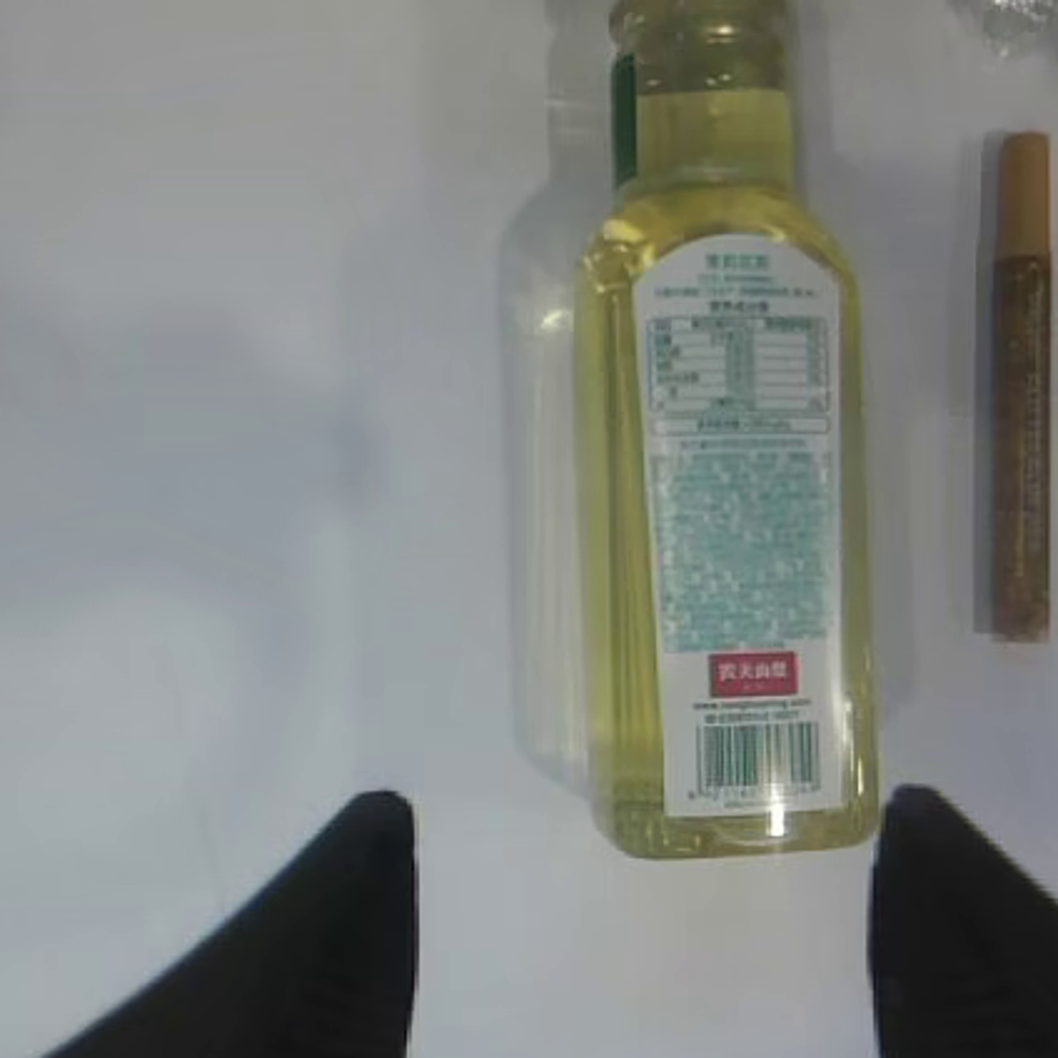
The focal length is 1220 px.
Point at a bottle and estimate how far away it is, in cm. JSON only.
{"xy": [727, 467], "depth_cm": 24.6}
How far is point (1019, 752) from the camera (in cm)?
32.0
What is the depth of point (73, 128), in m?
0.285
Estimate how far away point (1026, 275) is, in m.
0.311
